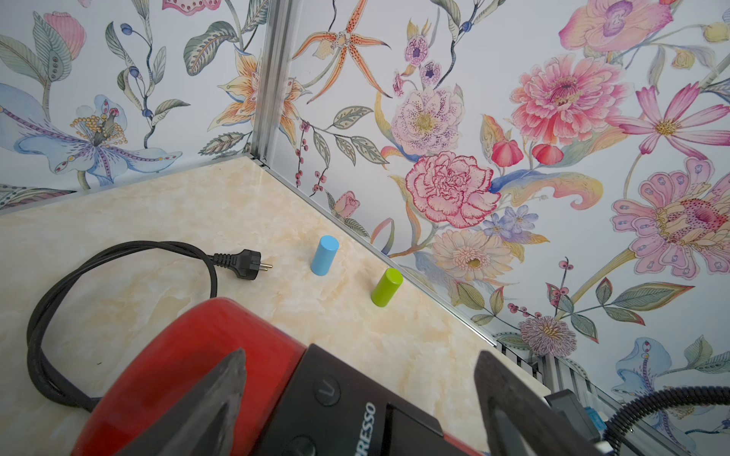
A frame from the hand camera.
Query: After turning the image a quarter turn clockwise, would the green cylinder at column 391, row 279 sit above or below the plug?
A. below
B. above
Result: A
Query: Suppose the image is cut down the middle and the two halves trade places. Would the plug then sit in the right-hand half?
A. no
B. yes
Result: B
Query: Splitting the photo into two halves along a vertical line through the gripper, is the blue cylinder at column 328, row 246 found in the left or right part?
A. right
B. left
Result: B
